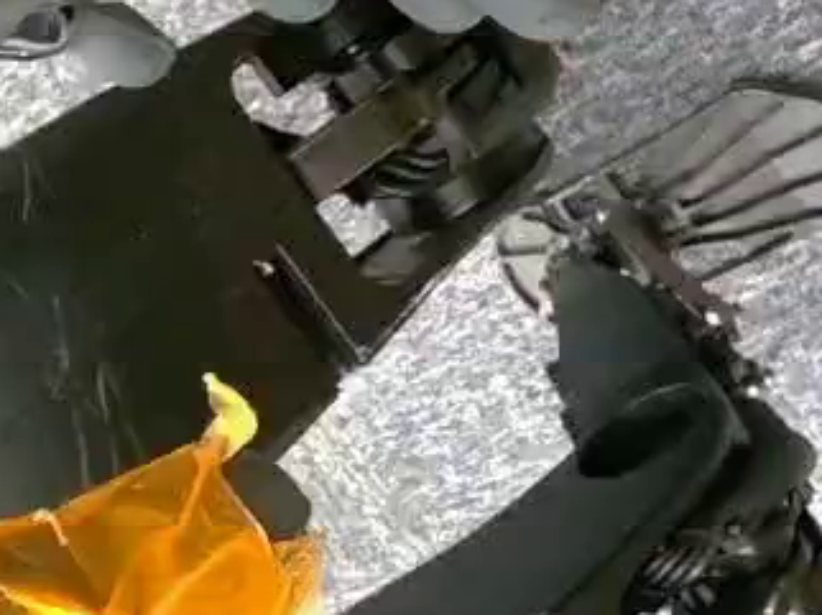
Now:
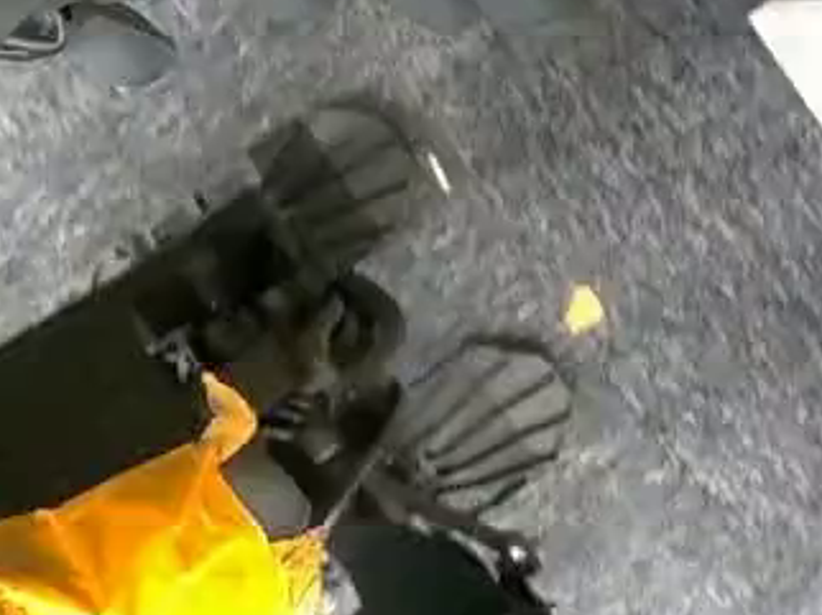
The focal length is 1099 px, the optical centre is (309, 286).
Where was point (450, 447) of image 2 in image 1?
[707, 195]
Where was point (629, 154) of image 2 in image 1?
out of view
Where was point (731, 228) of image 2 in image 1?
out of view
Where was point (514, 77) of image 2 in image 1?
out of view
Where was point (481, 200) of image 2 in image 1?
out of view
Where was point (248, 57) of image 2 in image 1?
out of view
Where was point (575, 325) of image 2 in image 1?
out of view
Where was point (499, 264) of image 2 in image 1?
out of view
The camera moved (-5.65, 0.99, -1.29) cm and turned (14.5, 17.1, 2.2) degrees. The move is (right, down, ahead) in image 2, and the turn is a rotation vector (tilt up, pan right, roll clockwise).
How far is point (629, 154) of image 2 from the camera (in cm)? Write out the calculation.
Same point in image 1: out of view, so can't triangulate
Depth ~ 69.9 cm
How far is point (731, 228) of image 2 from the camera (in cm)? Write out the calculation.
Same point in image 1: out of view, so can't triangulate
Depth ~ 70.3 cm
